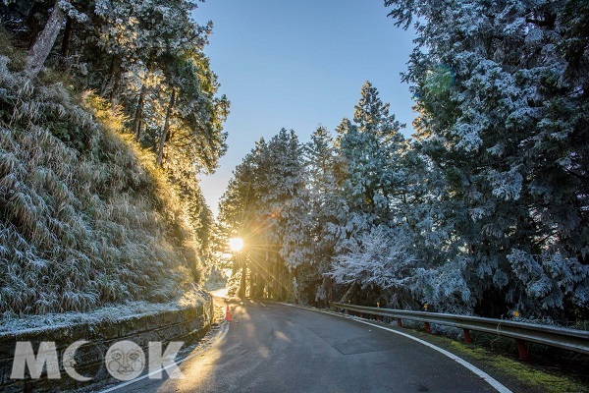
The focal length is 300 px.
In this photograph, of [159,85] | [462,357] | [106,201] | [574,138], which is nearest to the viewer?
[462,357]

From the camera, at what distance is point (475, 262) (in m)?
10.8

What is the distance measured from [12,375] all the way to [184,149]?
59.5 feet

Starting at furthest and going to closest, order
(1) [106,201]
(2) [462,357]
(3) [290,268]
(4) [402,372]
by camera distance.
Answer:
(3) [290,268]
(1) [106,201]
(2) [462,357]
(4) [402,372]

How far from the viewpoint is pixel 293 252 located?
965 inches

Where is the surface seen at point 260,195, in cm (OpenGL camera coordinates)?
(-326, 14, -2853)

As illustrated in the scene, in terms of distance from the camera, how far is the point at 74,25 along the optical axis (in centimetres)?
1298

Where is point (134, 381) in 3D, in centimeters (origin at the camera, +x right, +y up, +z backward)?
(-256, -297, -477)

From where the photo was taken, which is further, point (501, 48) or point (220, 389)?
point (501, 48)

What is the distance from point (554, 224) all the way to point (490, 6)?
23.5ft

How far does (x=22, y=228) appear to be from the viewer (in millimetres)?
5918

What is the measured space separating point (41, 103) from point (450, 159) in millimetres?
13388

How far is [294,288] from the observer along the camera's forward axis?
26188 mm

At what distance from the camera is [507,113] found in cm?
813

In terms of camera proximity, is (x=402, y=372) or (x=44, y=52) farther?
(x=44, y=52)

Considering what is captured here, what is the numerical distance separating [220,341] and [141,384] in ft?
12.4

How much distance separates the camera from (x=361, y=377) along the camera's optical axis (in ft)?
14.6

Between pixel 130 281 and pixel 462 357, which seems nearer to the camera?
pixel 462 357

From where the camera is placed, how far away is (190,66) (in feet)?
50.6

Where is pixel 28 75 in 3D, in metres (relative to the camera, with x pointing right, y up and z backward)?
(-7.63, 3.48, -8.52)

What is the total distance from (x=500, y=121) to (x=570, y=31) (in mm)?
2719

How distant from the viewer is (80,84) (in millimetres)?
13898

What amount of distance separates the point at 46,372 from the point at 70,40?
15.0m
